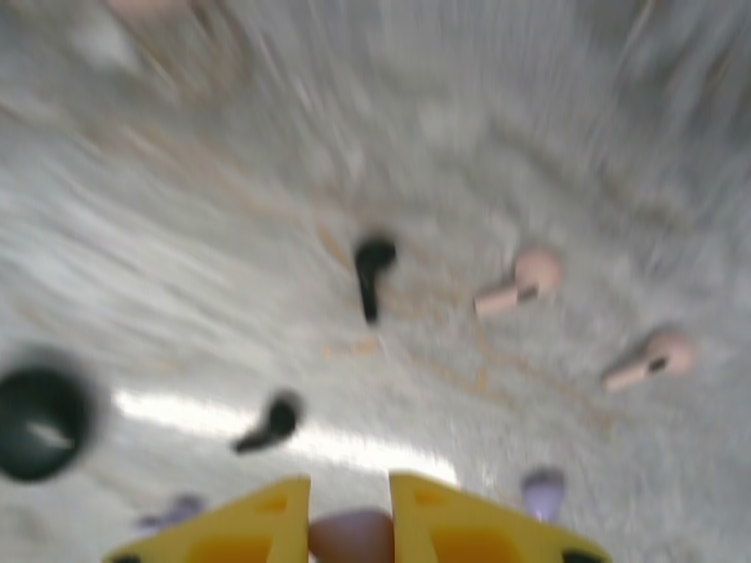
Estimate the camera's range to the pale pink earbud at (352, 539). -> 8.4 centimeters
